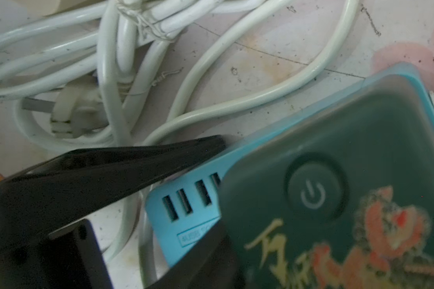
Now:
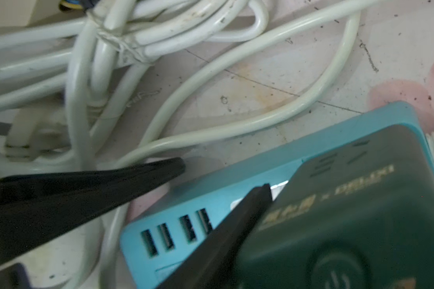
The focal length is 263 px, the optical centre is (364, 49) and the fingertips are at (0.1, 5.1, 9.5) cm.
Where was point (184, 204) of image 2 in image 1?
[199, 169]
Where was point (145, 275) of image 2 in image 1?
[169, 239]
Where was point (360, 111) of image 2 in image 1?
[364, 76]
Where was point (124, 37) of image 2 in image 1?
[142, 13]
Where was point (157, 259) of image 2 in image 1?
[178, 223]
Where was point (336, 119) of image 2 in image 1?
[341, 85]
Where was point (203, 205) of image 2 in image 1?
[215, 169]
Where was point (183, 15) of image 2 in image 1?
out of view
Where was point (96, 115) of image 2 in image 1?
[125, 91]
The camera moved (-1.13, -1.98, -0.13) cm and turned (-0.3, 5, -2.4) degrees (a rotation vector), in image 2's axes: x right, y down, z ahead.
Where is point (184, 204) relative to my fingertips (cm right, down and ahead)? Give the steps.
In image 1: (199, 169)
Lens distortion: small
Without the rotation = (199, 169) rotated by (0.3, -5, 2.4) degrees = (160, 167)
Disparity in y = 167 − 204 = -37 px
Pixels from centre = 167 − 49 = 118 px
Depth = (focal length × move down − pixels from centre × move ahead) ÷ disparity = (263 × (-1.98) − 118 × (-0.13)) ÷ (-37) = (-520.74 − (-15.34)) ÷ (-37) = -505.4 ÷ (-37) = 13.7 cm
Right of the camera ≈ -9.4 cm
Down from the camera ≈ 7.6 cm
Offset = (right, down, depth) − fingertips = (-9.4, 7.6, 13.7) − (0.1, 5.1, 9.5) = (-9.5, 2.5, 4.2) cm
Between the fingers? no
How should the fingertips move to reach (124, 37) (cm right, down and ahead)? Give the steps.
In image 1: (142, 13)
Lens distortion: small
Without the rotation = (142, 13) rotated by (0.3, -5, 2.4) degrees = (101, -2)
Disparity in y = -2 − 37 = -39 px
Pixels from centre = -2 − 49 = -51 px
Depth = (focal length × move down − pixels from centre × move ahead) ÷ disparity = (263 × (-1.98) − (-51) × (-0.13)) ÷ (-39) = (-520.74 − 6.63) ÷ (-39) = -527.37 ÷ (-39) = 13.5 cm
Right of the camera = (x − centre x) × depth ÷ focal length = (124 − 364) × 13.5 ÷ 263 = -12.3 cm
Down from the camera = (y − centre y) × depth ÷ focal length = (37 − 49) × 13.5 ÷ 263 = -0.6 cm
Offset = (right, down, depth) − fingertips = (-12.3, -0.6, 13.5) − (0.1, 5.1, 9.5) = (-12.4, -5.7, 4.0) cm
Between the fingers? no
